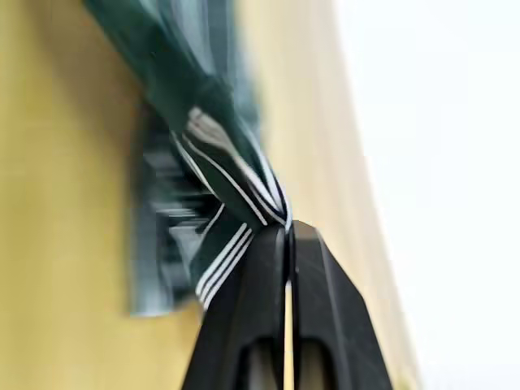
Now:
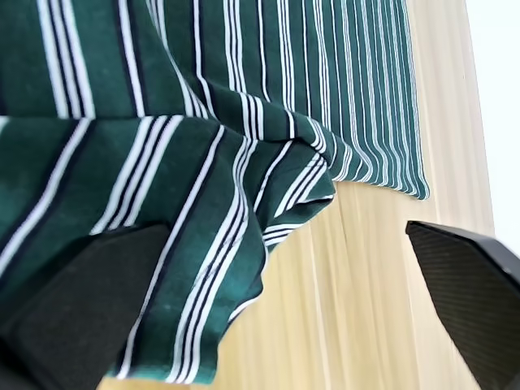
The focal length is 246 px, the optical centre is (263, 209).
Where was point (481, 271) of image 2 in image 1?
on the gripper
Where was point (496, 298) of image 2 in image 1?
on the gripper
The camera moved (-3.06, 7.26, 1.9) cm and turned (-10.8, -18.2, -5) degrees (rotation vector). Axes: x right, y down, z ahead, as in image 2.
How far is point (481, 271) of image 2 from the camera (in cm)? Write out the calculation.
Same point in image 1: it moves with the camera, so can't triangulate
Depth by eye ≈ 6.3 cm
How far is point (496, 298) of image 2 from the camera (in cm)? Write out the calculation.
Same point in image 1: it moves with the camera, so can't triangulate
Depth by eye ≈ 5.9 cm
